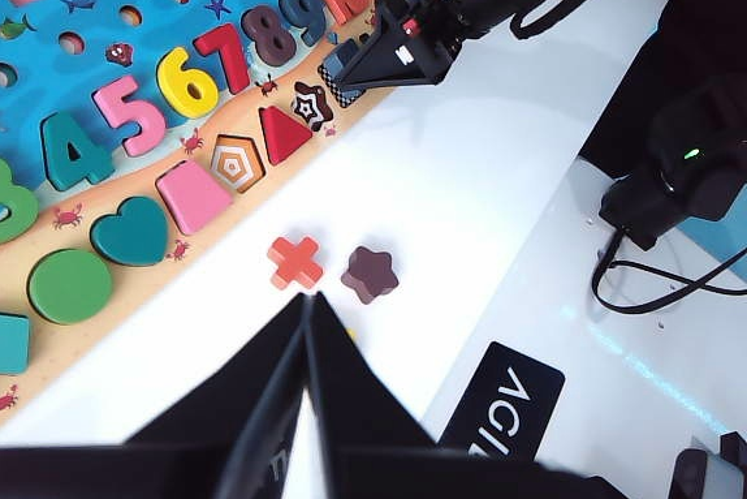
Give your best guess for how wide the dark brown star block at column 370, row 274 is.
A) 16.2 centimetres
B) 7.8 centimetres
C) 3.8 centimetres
C) 3.8 centimetres
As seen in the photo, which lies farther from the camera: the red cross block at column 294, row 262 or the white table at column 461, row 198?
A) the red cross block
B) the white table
B) the white table
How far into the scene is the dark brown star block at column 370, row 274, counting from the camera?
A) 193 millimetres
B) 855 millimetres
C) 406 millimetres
C) 406 millimetres
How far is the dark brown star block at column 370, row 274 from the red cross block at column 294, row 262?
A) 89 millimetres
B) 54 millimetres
B) 54 millimetres
